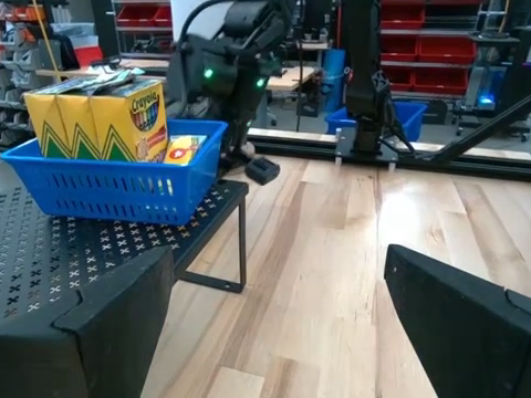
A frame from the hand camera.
how far left or right do the fingers have to go to be in line with the blue bin near (121,184)

left: 10.9 centimeters

Distance from the jaw tips to the blue bin near (121,184) along the approach axis?

16.4 centimeters

